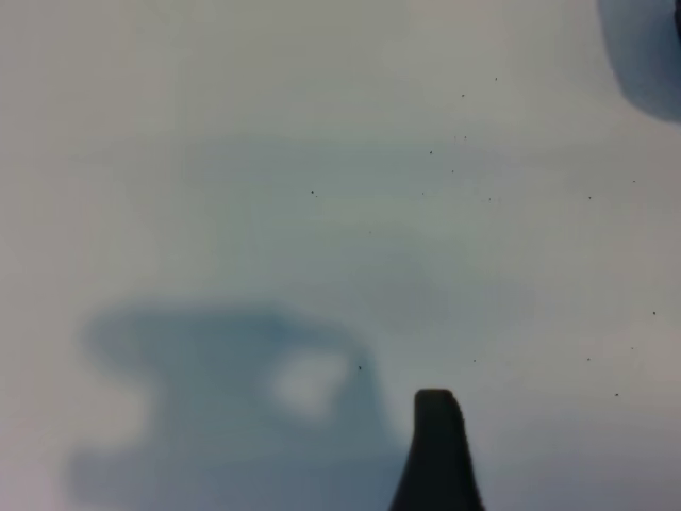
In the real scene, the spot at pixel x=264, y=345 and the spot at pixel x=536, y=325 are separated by 134 millimeters, point to point.
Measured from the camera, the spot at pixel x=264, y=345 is 265 millimeters away.
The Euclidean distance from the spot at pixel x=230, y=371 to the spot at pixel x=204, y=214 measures 86 millimeters.
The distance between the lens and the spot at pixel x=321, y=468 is 243 millimeters.
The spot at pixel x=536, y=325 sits 271 millimeters from the camera.
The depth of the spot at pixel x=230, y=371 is 260 millimeters.
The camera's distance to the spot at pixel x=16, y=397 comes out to 253 millimeters.
